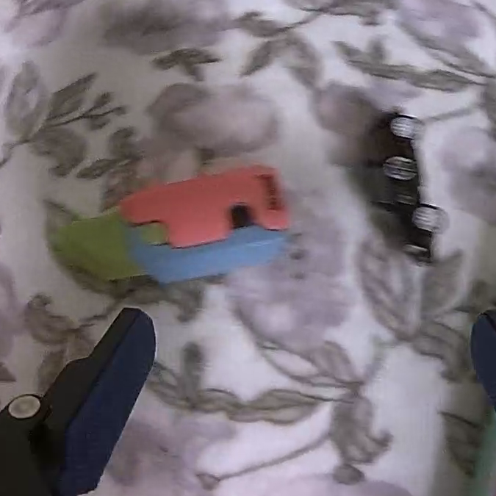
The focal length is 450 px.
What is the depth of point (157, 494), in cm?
15.7
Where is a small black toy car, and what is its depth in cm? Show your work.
Location: (391, 177)
Endpoints: (382, 115), (420, 262)
Apparent size = sqrt((420 - 382)^2 + (262 - 115)^2) = 152 px
Real size: about 6.8 cm
Depth = focal length * real size / apparent size = 450 * 6.8 / 152 = 20.1 cm
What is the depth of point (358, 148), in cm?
22.9
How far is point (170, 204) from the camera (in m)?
0.19
